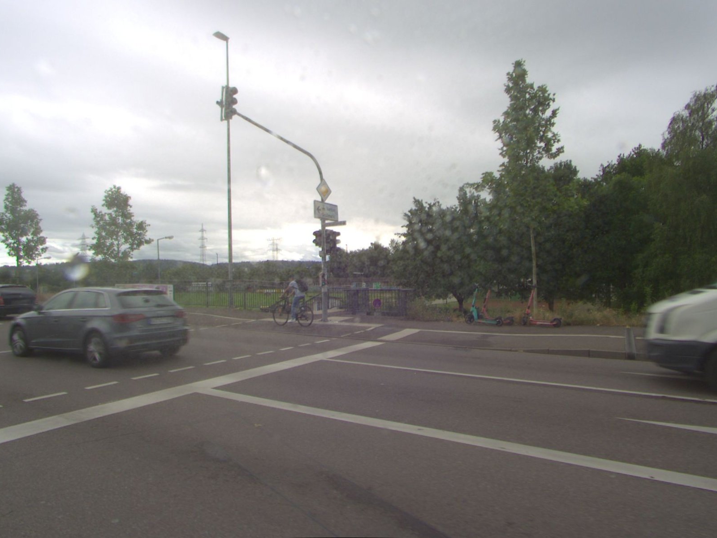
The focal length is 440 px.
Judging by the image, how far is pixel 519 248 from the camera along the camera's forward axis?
38162 mm

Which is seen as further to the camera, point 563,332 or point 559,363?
point 563,332

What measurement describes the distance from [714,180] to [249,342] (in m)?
33.1

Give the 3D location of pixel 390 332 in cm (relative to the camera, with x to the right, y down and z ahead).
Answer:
(92, 178, 1288)

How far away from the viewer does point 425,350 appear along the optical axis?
9.94 m

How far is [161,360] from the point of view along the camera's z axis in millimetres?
8526

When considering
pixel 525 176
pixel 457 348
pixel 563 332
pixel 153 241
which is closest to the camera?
pixel 457 348

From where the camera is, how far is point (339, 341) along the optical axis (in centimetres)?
1130

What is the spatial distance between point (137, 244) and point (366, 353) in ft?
74.5

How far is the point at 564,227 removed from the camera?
36.3 metres

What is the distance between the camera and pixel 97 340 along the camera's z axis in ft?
25.1

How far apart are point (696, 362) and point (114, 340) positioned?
898 centimetres

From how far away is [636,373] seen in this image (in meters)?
7.57

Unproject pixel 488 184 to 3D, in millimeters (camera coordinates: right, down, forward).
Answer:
(4535, -2846, 15599)

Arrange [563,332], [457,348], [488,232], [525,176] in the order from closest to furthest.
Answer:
[457,348], [563,332], [525,176], [488,232]

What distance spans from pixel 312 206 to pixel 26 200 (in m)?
27.7

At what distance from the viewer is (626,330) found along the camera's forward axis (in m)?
11.8

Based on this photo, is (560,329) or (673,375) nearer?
(673,375)

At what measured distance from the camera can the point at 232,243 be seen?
66.9ft

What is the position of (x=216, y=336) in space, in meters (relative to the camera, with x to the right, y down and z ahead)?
(-4.02, 1.83, 12.27)

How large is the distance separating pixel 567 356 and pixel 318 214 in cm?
912

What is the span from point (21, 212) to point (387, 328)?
100ft

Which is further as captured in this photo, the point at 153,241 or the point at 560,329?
the point at 153,241
